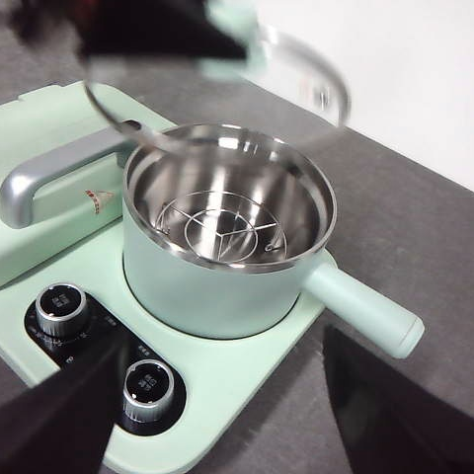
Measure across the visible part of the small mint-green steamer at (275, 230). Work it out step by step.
Real size ≈ 14.7 cm
Edges: (265, 328), (285, 143)
Size in the image = √((285 - 265)² + (328 - 143)²) = 186 px
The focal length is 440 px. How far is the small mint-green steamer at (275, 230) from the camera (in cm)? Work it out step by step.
Depth = focal length · real size / size in the image = 440 · 14.7 / 186 = 34.8 cm
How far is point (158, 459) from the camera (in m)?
0.267
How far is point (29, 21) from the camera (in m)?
0.241
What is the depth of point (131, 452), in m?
0.267
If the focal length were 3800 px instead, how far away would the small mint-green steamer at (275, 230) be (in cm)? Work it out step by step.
Depth = focal length · real size / size in the image = 3800 · 14.7 / 186 = 300.3 cm
